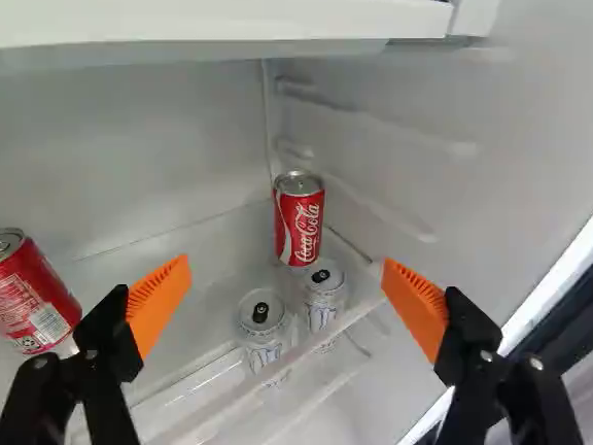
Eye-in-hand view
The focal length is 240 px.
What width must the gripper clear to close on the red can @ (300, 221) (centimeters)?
5.3 cm
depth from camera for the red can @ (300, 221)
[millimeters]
260 mm
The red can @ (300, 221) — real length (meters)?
0.112 m
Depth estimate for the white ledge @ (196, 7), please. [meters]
0.069 m
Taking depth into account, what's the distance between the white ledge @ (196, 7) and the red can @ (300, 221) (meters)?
0.208 m
